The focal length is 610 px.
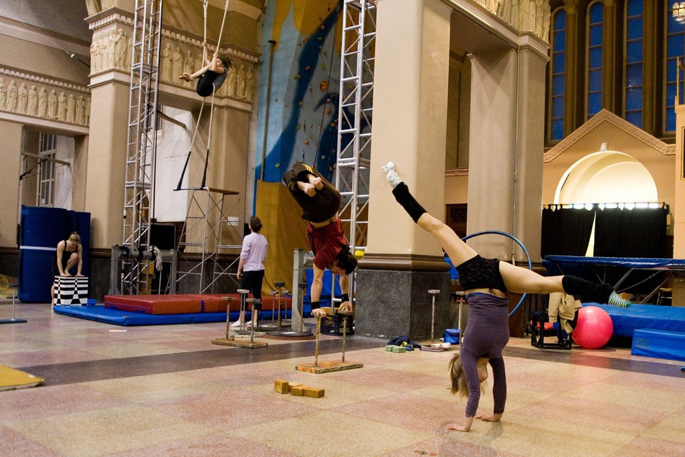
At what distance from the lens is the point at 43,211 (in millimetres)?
16266

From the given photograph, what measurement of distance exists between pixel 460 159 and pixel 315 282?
21.5m

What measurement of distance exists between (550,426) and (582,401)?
127 centimetres

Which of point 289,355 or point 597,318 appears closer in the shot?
point 289,355

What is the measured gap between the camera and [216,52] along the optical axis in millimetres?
14227

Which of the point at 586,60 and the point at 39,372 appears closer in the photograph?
the point at 39,372

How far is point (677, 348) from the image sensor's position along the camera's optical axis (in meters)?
9.68

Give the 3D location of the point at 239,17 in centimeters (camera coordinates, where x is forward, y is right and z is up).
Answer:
(1947, -330, 675)

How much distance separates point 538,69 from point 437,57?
3686mm

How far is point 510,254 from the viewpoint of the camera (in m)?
12.7

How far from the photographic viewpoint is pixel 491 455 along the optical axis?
428 cm

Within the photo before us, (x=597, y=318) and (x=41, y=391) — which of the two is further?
(x=597, y=318)

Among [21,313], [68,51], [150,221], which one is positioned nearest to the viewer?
[21,313]

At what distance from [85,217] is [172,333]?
7872 millimetres

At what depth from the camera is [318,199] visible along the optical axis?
22.8 feet

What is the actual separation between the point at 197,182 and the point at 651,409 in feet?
52.2

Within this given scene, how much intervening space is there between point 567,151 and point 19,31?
19.8 meters

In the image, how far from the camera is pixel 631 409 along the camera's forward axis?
5.93 meters

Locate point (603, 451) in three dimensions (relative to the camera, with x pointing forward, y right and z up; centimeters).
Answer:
(446, 191, -163)

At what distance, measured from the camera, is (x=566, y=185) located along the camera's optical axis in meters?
24.2

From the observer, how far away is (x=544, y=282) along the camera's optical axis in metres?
4.61

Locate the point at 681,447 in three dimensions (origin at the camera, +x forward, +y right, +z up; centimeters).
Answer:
(463, 257, -167)

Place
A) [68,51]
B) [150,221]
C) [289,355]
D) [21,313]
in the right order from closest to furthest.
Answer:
[289,355] < [21,313] < [150,221] < [68,51]
